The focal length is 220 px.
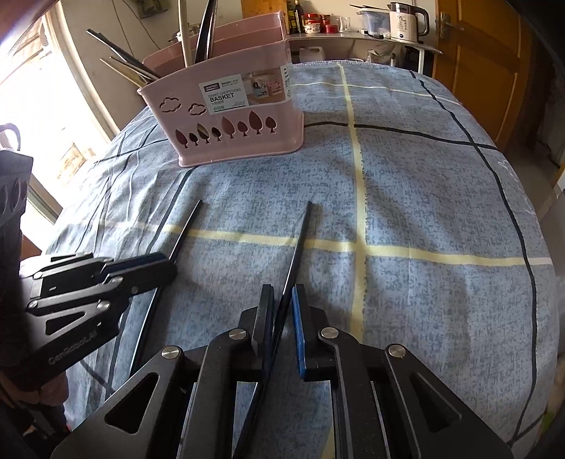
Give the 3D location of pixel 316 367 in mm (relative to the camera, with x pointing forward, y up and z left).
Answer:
(66, -46, -12)

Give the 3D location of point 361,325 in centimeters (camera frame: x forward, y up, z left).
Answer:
(10.9, -5.0, -4.5)

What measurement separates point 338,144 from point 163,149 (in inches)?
9.35

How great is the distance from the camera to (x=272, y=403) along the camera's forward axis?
0.311 ft

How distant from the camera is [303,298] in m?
0.104

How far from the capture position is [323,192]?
0.163 metres

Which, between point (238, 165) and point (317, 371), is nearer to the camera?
point (317, 371)

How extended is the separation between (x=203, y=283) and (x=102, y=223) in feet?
0.625

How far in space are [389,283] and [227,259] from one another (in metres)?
0.108

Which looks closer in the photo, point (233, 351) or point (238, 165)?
point (233, 351)

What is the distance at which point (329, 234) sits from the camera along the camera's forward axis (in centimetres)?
14.3

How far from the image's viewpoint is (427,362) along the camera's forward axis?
0.088 metres

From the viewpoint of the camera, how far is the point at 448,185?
0.473 ft

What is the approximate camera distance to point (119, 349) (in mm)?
122

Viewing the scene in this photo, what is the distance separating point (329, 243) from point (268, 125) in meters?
0.126

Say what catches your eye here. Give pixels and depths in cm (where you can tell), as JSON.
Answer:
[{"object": "kettle", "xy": [409, 17]}, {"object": "table", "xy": [459, 211], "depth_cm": 13.0}, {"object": "pink basket", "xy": [240, 123], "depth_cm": 18.4}]

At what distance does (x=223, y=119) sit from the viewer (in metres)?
0.179

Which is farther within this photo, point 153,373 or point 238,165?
point 238,165
